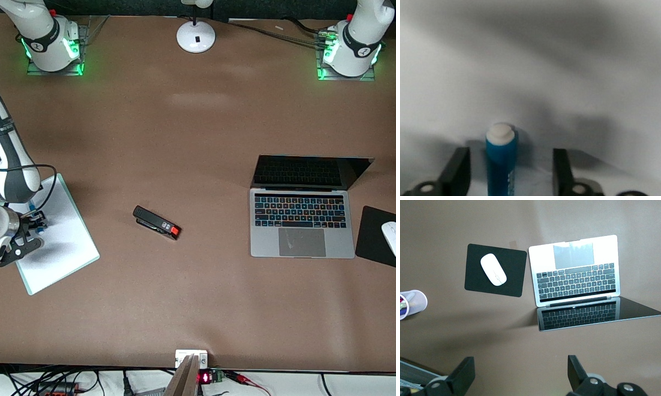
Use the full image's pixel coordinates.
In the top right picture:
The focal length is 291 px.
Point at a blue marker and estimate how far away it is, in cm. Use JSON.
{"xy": [500, 187], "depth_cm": 15.9}
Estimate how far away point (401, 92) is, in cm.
16.2
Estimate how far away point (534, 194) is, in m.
0.174
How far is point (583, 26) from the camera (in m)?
0.144
